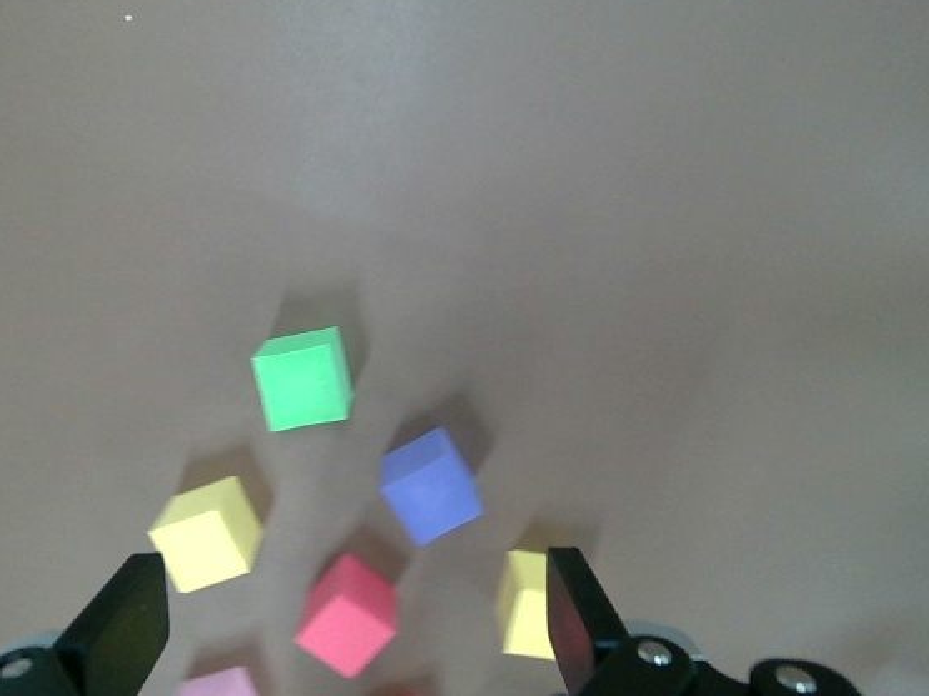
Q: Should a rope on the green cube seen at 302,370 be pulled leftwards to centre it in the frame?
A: No.
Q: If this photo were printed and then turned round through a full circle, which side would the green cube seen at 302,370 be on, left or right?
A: Left.
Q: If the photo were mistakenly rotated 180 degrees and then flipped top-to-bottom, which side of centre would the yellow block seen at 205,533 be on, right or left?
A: Right.
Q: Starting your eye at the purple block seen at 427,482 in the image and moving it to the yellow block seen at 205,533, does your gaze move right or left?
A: Left.
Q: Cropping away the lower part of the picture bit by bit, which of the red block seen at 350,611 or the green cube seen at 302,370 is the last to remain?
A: The green cube.
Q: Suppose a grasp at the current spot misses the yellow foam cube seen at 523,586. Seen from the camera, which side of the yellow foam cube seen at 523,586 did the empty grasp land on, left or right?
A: Left.
